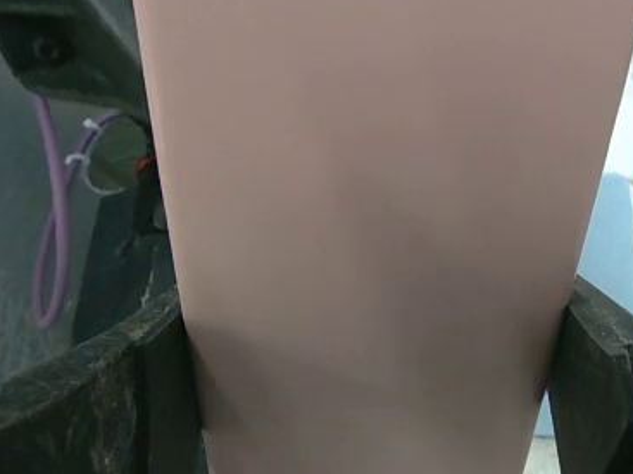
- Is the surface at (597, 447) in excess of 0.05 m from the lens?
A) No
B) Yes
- B
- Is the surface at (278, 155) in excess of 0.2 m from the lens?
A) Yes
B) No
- B
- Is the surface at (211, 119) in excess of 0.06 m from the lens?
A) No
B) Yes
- B
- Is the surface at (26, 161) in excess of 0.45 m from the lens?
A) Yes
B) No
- A
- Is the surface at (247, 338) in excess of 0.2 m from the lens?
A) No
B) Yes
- A
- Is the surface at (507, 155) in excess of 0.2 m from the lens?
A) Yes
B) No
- B
